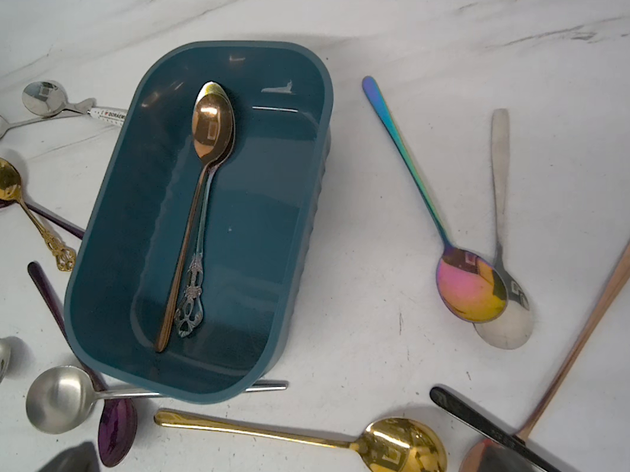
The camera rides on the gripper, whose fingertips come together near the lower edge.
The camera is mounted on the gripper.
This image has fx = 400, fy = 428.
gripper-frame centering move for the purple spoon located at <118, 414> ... 13.0 centimeters to the left, 15.9 centimeters down
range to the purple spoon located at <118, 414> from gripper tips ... 25.8 centimeters
